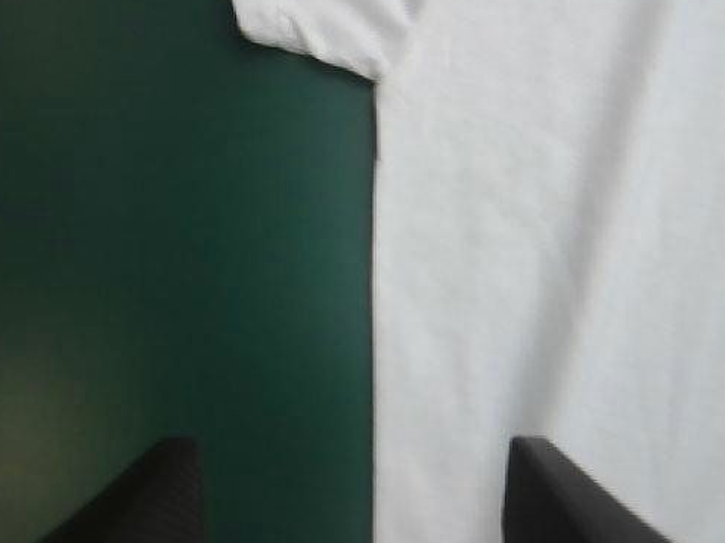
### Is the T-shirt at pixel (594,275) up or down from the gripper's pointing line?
down

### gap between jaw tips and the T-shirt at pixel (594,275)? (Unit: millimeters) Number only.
193

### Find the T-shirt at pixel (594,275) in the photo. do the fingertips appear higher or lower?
Lower

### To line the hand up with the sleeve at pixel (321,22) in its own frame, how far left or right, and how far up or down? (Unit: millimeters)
12 to the left, 71 up

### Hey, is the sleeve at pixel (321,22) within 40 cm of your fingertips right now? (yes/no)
Yes

